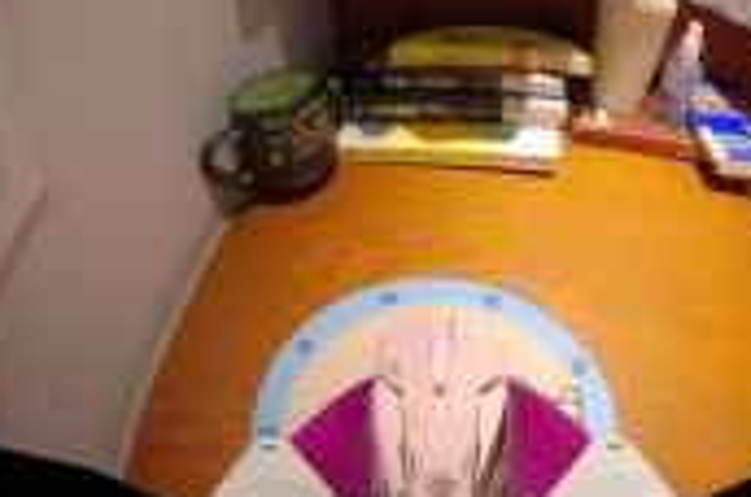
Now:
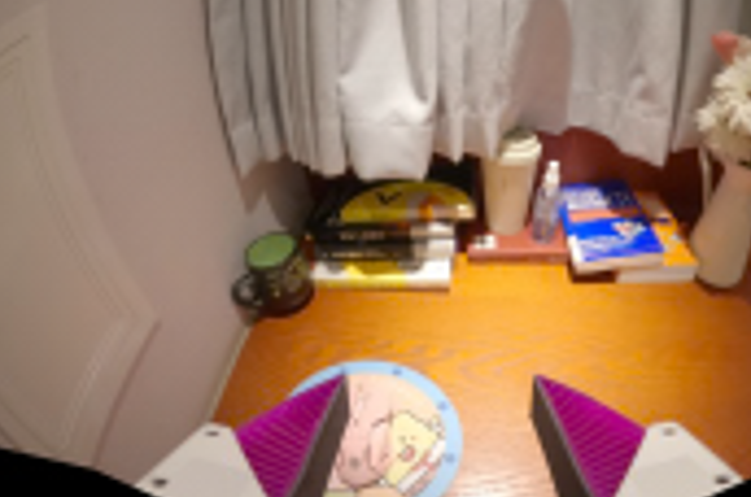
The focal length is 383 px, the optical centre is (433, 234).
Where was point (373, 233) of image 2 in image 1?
[440, 80]
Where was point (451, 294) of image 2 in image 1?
[559, 180]
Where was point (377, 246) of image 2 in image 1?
[446, 99]
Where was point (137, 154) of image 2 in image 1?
out of view
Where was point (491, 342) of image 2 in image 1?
[631, 257]
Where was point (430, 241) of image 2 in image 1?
[528, 99]
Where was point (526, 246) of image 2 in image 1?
[647, 130]
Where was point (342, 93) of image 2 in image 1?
out of view
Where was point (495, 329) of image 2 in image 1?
[633, 237]
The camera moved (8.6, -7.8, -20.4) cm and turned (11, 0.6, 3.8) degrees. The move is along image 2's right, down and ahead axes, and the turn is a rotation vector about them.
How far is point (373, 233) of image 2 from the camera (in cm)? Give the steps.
Same point in image 1: (440, 80)
Lens distortion: too large to triangulate
Depth ≈ 57.3 cm
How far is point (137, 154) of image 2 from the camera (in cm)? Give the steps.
Same point in image 1: out of view, so can't triangulate
Depth ≈ 29.2 cm
